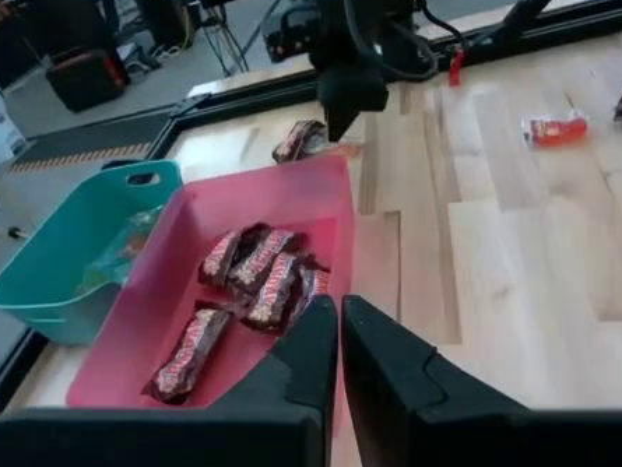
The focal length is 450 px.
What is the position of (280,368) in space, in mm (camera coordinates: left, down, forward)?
(5, 20, 68)

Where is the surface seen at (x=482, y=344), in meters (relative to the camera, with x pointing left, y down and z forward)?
(-0.120, 0.078, 0.318)

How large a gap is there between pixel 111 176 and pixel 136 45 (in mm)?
4956

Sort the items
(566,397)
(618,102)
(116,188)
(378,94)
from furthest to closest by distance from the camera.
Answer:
(116,188) → (618,102) → (378,94) → (566,397)

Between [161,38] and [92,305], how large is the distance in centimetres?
525.4

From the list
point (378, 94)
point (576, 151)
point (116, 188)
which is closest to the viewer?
point (378, 94)

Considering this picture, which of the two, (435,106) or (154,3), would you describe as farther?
(154,3)

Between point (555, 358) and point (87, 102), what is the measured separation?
4.41m

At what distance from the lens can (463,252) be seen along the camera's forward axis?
0.39 m

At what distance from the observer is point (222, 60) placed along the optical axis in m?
1.21

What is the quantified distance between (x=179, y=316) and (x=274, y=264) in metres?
0.11

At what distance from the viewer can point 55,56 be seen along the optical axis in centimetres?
382.1

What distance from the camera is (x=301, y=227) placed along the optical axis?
18.58 inches

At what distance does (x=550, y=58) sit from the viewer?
574 millimetres

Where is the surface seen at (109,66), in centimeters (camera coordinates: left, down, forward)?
(173.0, -143.6, 382.0)

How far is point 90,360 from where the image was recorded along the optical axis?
1.061 feet

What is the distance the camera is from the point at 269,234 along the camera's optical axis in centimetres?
44.7

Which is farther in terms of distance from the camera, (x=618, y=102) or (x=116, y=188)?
(x=116, y=188)

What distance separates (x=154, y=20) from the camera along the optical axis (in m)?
4.80

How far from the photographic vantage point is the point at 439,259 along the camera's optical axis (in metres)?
0.39

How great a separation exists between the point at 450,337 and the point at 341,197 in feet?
0.47

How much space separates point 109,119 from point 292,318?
3.87 meters
